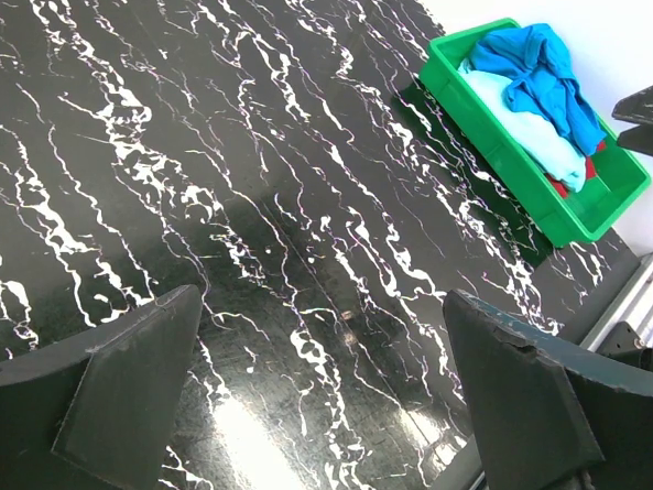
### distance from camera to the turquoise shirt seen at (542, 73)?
66.5 centimetres.

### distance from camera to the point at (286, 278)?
45.9 centimetres.

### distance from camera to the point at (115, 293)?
39.0 centimetres.

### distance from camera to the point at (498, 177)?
65.5 centimetres.

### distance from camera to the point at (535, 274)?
59.8 centimetres.

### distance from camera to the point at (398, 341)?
47.6 centimetres.

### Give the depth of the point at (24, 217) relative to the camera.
38.8 centimetres.

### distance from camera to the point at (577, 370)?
8.0 centimetres.

